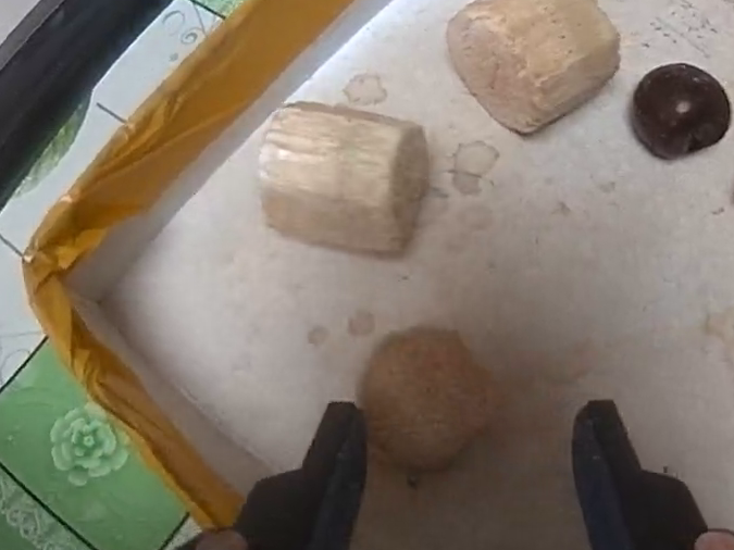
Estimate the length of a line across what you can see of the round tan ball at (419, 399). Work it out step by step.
Physical size ≈ 2.8 cm
Endpoints: (373, 352), (467, 448)
Apparent size = √((467 − 373)² + (448 − 352)²) = 134 px
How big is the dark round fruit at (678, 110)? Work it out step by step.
Physical size ≈ 2.5 cm
Endpoints: (661, 66), (695, 152)
Apparent size = √((695 − 661)² + (152 − 66)²) = 92 px
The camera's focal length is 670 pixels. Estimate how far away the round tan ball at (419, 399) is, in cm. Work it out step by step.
Depth = focal length × physical size / apparent size = 670 × 2.8 / 134 = 14.0 cm
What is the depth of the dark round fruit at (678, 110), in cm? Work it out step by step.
Depth = focal length × physical size / apparent size = 670 × 2.5 / 92 = 18.2 cm
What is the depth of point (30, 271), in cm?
11.3
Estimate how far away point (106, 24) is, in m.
0.176
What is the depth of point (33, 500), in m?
0.120
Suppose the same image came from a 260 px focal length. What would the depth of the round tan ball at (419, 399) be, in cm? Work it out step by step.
Depth = focal length × physical size / apparent size = 260 × 2.8 / 134 = 5.4 cm
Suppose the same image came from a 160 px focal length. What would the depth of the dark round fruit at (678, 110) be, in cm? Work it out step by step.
Depth = focal length × physical size / apparent size = 160 × 2.5 / 92 = 4.3 cm
